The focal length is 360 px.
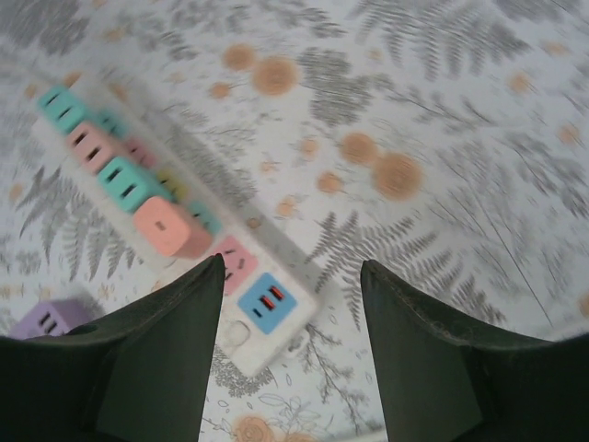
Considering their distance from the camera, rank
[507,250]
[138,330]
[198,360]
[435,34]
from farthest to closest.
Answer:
1. [435,34]
2. [507,250]
3. [198,360]
4. [138,330]

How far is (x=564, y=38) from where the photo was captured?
30.6cm

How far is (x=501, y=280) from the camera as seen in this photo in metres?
0.279

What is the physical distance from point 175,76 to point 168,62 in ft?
0.061

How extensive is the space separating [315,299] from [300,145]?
137 mm

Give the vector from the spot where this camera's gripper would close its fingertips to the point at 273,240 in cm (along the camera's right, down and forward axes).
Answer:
(-1.7, -0.1, 16.0)

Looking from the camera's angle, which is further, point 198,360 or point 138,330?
point 198,360

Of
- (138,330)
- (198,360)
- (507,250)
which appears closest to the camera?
(138,330)

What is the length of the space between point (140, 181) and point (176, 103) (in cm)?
12.8

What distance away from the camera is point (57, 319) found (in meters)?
0.291

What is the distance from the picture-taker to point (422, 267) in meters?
0.289

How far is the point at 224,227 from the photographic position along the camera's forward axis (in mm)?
285

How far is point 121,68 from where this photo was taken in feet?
1.190

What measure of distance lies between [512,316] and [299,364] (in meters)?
0.168

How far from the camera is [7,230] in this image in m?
0.347

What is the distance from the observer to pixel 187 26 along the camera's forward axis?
361 mm

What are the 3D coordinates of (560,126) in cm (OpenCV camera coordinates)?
(21.6, -7.6, 29.4)

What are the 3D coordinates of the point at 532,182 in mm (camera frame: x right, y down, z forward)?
(190, -30, 289)

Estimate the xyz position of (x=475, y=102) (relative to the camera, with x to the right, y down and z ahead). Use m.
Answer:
(0.153, -0.100, 0.307)

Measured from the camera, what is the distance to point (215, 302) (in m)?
0.133

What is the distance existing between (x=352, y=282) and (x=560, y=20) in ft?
0.943

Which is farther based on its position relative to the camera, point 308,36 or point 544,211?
point 308,36

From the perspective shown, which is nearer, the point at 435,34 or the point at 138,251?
the point at 138,251

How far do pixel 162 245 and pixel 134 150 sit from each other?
11.0cm

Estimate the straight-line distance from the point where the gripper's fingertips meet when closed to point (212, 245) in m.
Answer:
0.149

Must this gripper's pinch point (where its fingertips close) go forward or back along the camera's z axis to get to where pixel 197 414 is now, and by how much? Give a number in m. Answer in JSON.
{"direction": "back", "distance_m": 0.039}

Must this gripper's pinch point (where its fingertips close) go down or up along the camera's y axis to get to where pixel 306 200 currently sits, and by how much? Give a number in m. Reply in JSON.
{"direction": "up", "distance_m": 0.036}
